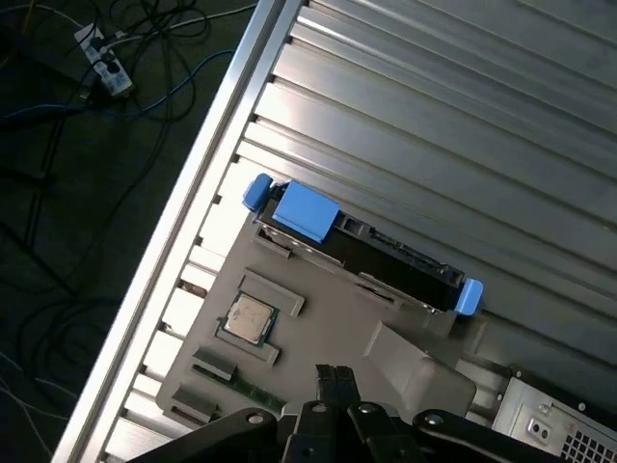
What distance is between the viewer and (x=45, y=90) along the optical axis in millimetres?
1094

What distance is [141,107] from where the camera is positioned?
3.748ft

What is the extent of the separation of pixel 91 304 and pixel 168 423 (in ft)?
3.138

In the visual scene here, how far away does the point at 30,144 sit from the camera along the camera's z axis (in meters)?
1.102

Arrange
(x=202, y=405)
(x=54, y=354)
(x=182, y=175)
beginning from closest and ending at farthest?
(x=202, y=405) → (x=182, y=175) → (x=54, y=354)

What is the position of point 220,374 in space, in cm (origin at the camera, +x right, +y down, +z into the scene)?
(-6.9, 10.7, 29.6)

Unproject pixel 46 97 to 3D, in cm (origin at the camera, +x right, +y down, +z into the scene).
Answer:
(-75.9, -40.2, 109.3)

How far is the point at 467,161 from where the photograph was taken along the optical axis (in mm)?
341

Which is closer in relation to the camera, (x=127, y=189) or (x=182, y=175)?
(x=182, y=175)

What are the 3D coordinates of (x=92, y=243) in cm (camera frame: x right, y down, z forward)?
(-64.2, 2.0, 112.2)

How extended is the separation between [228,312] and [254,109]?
17.8 cm

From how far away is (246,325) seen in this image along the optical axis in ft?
1.017

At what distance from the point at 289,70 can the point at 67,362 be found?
116.5cm

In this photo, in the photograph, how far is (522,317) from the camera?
0.335m

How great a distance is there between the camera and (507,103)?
13.55 inches

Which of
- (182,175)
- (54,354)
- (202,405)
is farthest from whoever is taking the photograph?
(54,354)

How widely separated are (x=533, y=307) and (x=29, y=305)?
4.240 ft

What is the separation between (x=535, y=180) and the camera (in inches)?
13.45

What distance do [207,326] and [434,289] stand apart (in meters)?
0.206

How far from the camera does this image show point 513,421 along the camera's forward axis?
0.316 meters

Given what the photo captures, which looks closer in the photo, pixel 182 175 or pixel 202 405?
pixel 202 405

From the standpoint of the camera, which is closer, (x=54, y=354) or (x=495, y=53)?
(x=495, y=53)

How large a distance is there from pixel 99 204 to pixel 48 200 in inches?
5.83
